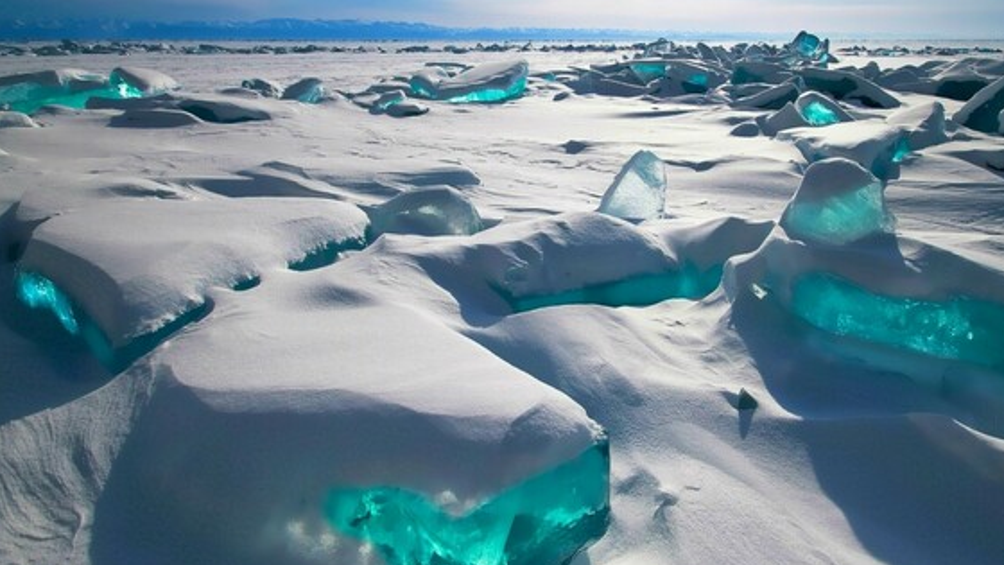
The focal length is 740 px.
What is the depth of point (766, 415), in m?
2.18
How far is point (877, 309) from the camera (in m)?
2.52
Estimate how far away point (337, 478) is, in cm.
163.6
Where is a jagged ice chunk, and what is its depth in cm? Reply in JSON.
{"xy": [637, 189], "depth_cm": 367.2}
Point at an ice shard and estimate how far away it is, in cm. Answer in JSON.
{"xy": [940, 327], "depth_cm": 246.8}
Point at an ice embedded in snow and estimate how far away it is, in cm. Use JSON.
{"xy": [165, 259], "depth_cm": 238.8}
